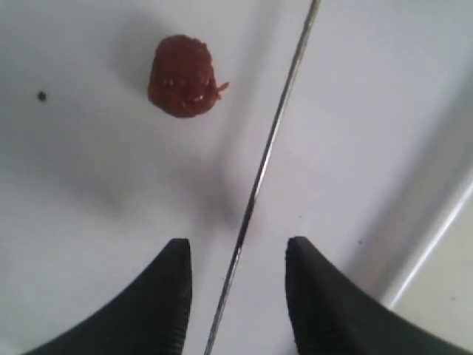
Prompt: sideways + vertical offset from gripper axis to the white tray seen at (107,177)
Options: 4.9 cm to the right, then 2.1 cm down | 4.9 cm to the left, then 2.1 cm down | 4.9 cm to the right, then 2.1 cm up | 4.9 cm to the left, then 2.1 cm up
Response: 4.9 cm to the left, then 2.1 cm up

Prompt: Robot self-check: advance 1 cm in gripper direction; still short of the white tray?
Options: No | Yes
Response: Yes

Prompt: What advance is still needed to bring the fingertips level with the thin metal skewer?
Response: 1.6 cm

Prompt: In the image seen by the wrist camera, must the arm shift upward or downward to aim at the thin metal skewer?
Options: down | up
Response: down

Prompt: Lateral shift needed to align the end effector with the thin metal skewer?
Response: 0.3 cm to the left

